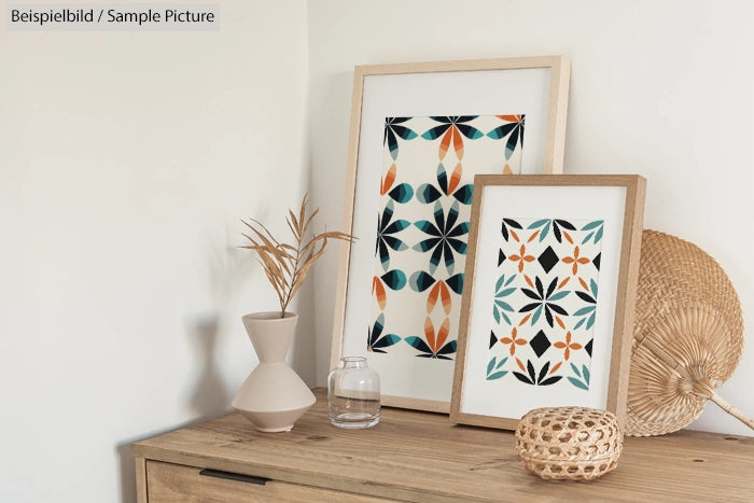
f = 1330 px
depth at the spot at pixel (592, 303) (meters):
2.423
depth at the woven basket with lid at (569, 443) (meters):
2.155
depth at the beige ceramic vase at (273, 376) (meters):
2.468
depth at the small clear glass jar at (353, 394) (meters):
2.512
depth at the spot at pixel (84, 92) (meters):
2.335
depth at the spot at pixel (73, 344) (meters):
2.325
